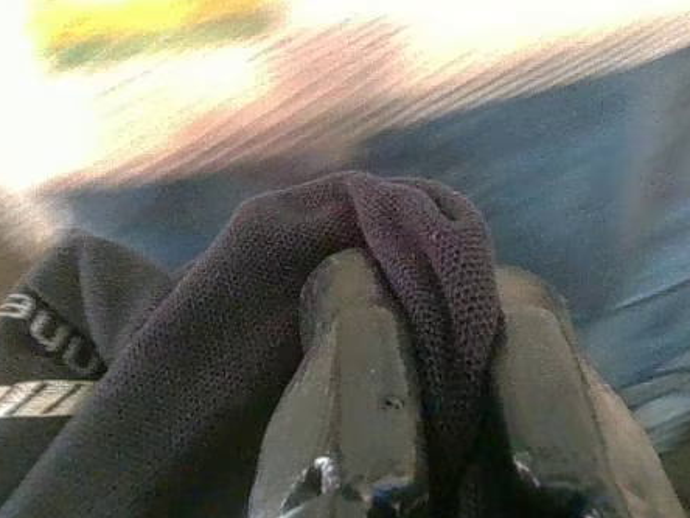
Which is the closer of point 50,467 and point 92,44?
point 50,467

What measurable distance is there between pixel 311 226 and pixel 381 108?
0.533 ft

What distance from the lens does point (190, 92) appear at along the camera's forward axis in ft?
0.71

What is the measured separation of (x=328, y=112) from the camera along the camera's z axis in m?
0.24

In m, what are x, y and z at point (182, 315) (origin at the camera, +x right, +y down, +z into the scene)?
(-0.025, 0.009, 0.098)

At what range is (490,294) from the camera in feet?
0.23

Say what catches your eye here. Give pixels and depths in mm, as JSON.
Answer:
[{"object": "white printed logo", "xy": [25, 400], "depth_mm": 123}]

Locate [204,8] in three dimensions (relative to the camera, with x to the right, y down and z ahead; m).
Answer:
(-0.043, -0.076, 0.189)

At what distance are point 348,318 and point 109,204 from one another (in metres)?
0.23

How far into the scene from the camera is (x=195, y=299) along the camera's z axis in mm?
99

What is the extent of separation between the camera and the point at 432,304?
71 mm

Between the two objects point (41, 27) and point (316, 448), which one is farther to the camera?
point (41, 27)

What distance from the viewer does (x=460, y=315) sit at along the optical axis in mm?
68

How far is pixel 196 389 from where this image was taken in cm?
9.7

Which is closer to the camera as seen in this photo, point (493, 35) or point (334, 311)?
point (334, 311)

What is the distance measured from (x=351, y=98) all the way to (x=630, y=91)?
104 millimetres

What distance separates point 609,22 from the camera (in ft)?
0.81

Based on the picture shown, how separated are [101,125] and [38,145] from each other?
0.03 metres
